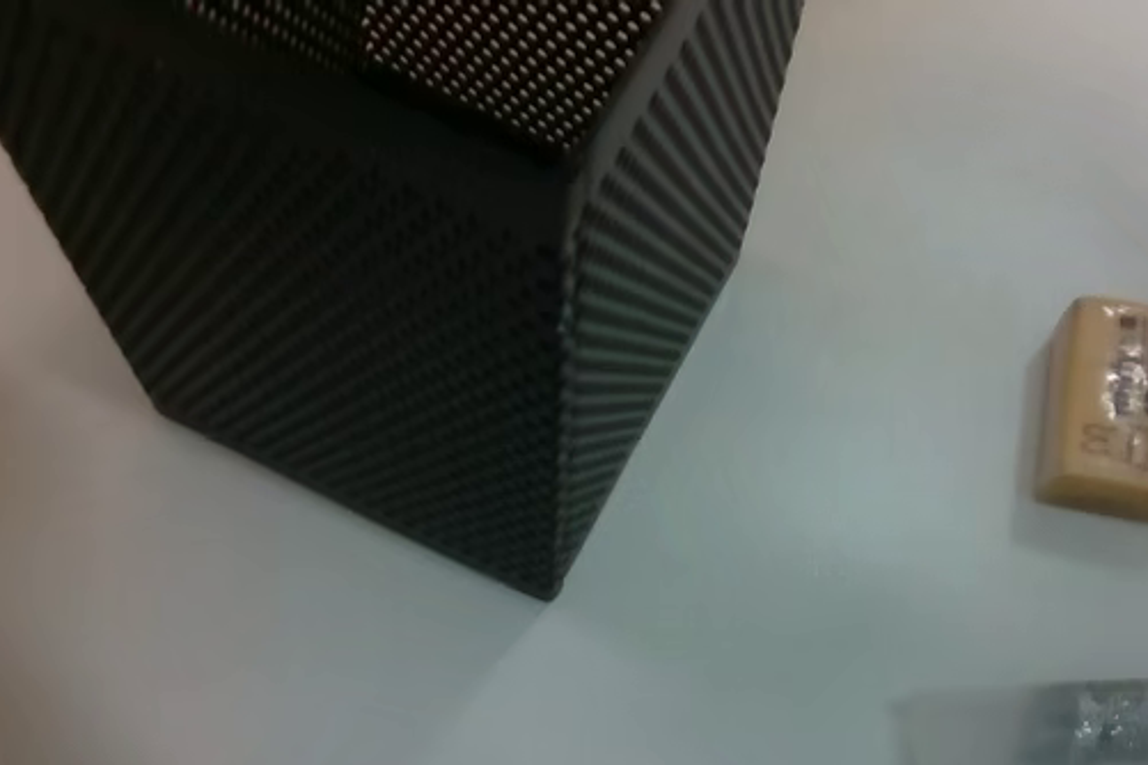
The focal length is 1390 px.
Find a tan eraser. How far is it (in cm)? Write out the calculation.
Location: (1128, 365)
Endpoints: (1115, 513), (1139, 306)
Apparent size = √((1139 − 1115)² + (513 − 306)²) = 208 px
Real size ≈ 3.3 cm
Distance from the camera = focal length × real size ÷ apparent size = 1390 × 3.3 ÷ 208 = 22.1 cm
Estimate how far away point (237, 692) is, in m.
0.209
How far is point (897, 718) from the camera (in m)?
0.212
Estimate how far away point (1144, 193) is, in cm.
24.9
